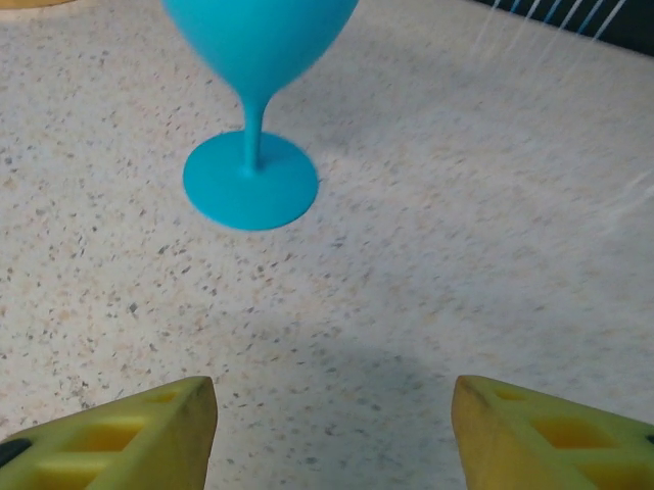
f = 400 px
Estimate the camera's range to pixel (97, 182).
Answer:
207 mm
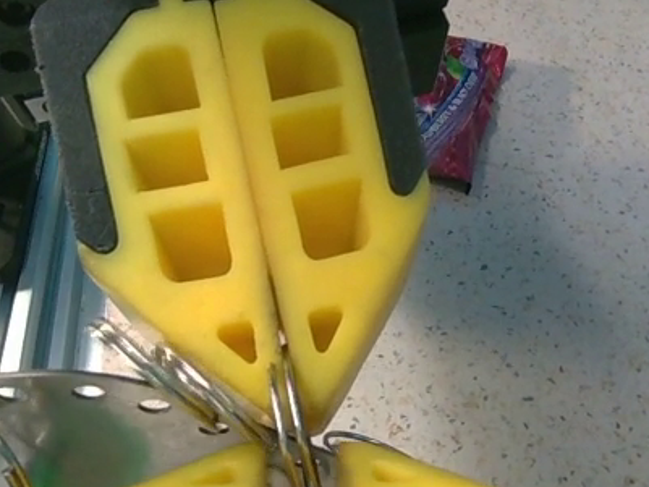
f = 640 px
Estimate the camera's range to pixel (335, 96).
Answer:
91 mm
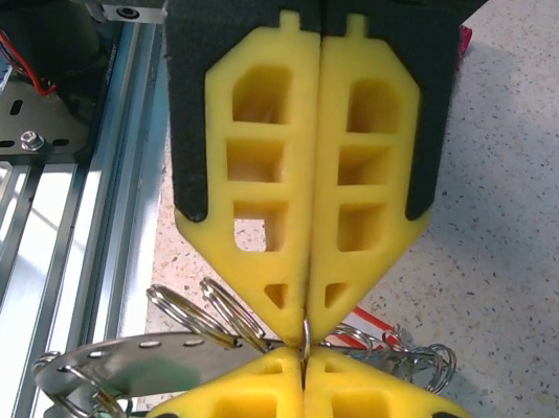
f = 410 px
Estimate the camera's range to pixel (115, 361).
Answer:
109 mm
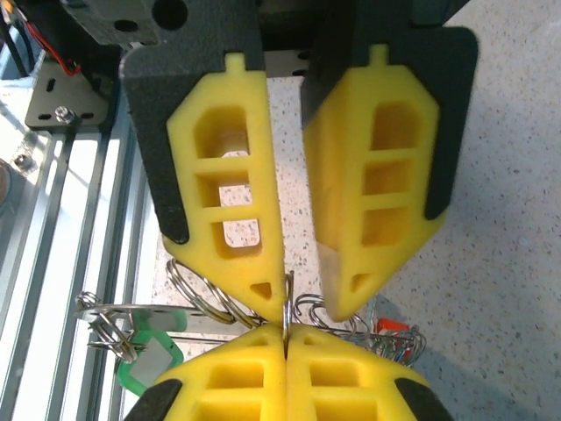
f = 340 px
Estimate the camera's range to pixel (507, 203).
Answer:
277 mm
